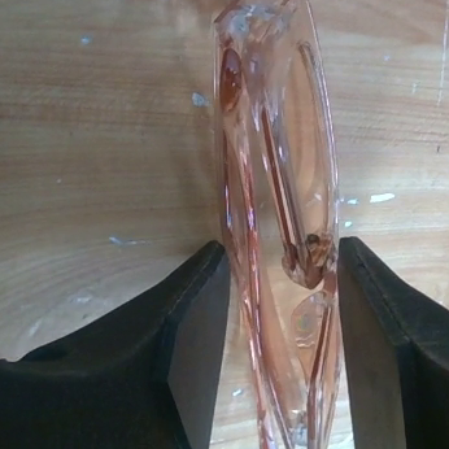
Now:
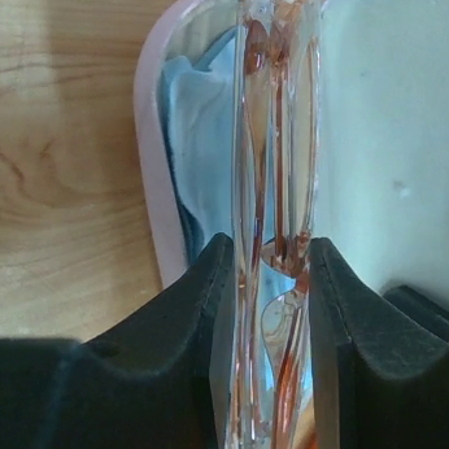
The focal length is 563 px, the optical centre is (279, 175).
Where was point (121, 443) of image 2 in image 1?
on the gripper
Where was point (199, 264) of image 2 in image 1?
on the gripper
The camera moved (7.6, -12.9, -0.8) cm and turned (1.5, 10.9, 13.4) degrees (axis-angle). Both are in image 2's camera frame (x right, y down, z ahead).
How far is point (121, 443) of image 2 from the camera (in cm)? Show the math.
In image 1: it moves with the camera, so can't triangulate
Estimated depth ~ 4.5 cm
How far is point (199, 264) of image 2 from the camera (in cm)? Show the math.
In image 1: it moves with the camera, so can't triangulate
Estimated depth ~ 11.8 cm
